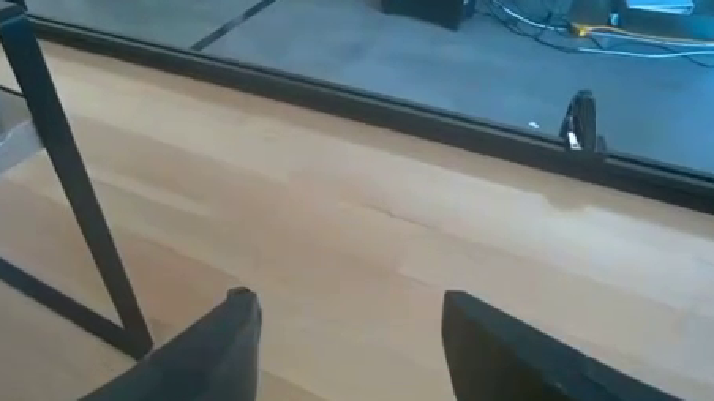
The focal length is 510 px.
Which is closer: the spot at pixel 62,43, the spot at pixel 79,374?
the spot at pixel 79,374
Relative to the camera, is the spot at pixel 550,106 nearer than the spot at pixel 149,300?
no
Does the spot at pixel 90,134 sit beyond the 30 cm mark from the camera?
yes
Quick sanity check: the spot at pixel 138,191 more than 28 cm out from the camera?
yes
